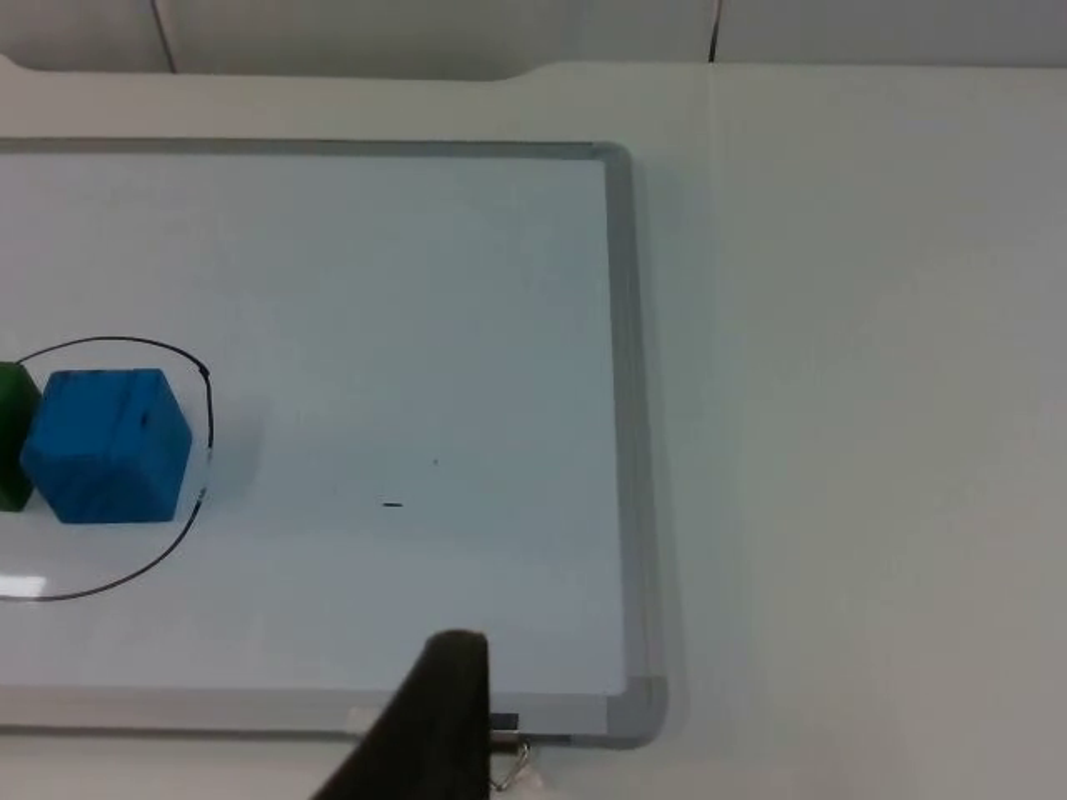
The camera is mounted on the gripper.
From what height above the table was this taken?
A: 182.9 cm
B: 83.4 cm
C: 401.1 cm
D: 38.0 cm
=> D: 38.0 cm
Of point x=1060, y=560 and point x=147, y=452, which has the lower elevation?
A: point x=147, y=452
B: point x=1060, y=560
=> B: point x=1060, y=560
